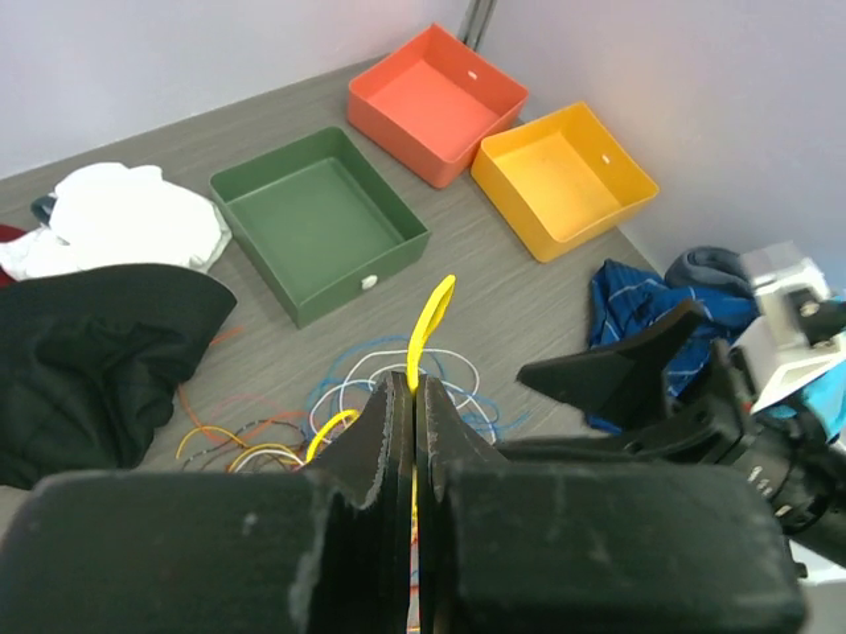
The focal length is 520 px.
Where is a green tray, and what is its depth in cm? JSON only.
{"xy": [315, 218], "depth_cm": 66.0}
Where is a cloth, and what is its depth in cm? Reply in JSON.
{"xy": [115, 214], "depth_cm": 54.0}
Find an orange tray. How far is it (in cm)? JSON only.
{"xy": [432, 98], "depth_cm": 79.2}
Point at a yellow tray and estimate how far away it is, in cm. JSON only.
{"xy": [557, 175], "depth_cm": 78.0}
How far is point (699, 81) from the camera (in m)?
0.63
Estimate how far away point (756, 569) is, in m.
0.03
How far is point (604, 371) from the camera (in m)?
0.34
